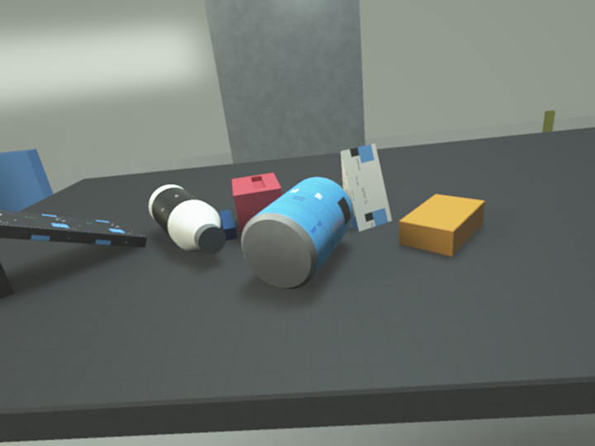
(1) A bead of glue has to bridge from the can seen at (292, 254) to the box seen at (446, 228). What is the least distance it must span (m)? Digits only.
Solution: 0.047
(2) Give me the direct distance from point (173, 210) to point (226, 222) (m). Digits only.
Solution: 0.070
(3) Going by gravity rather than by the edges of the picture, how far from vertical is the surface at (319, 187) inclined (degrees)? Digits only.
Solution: 71
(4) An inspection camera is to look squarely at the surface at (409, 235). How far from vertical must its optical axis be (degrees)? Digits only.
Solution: 90
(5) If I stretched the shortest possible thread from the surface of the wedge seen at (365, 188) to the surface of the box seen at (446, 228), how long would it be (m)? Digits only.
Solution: 0.037
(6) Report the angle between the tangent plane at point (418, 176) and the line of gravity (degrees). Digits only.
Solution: 90
